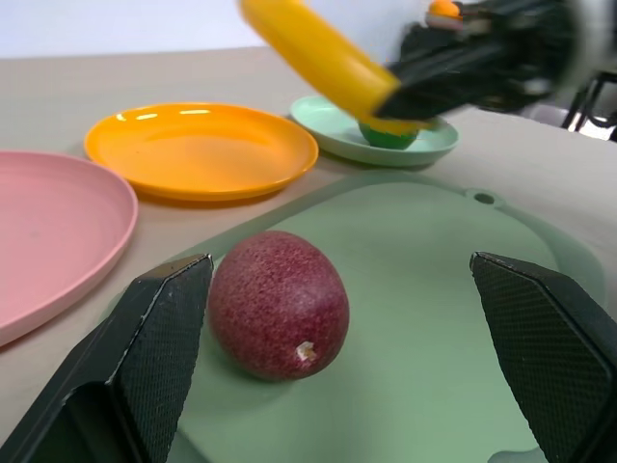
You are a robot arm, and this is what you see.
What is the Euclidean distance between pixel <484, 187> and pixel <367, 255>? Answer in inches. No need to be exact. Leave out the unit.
7
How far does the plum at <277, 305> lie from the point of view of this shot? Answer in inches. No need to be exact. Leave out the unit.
5
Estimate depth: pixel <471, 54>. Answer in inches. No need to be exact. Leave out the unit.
7
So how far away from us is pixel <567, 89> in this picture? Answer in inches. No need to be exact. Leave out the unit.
8
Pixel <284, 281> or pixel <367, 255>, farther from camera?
pixel <367, 255>
